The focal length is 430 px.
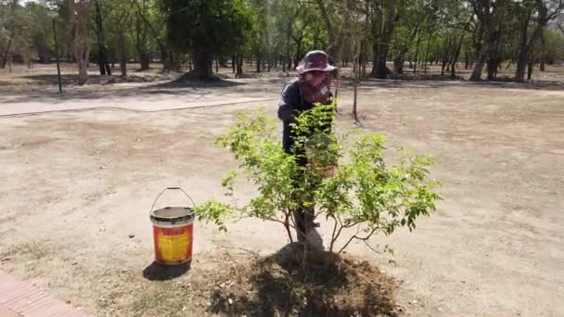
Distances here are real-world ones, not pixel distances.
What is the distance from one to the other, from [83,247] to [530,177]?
18.6ft

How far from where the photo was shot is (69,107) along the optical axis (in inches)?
474

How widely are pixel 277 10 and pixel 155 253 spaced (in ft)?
122

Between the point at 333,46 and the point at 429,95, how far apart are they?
246 inches

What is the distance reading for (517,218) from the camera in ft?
14.8

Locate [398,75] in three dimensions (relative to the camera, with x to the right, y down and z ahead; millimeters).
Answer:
(9627, -6865, 35719)

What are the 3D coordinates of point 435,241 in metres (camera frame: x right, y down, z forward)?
(1.39, 0.75, 3.90)

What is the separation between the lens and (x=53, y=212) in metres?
4.42

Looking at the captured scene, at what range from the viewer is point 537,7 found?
30062mm

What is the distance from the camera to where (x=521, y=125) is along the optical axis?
10.3m

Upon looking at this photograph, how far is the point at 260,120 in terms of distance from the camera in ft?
10.2

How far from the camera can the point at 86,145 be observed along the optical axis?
7426 millimetres

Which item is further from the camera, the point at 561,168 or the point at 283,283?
the point at 561,168

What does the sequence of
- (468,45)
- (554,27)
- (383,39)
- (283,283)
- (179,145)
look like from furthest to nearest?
(468,45) > (554,27) > (383,39) > (179,145) > (283,283)

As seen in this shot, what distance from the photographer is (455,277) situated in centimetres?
325

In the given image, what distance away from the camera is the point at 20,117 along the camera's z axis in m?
10.4

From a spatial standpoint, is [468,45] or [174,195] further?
[468,45]

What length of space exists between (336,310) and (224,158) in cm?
438

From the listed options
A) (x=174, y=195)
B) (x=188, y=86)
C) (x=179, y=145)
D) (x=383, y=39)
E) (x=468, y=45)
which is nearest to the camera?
(x=174, y=195)

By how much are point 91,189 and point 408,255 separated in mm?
3702

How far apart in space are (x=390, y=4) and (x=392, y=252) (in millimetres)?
28638

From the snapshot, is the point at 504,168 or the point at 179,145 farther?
the point at 179,145

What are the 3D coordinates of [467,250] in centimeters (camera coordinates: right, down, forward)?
(160, 80, 373)
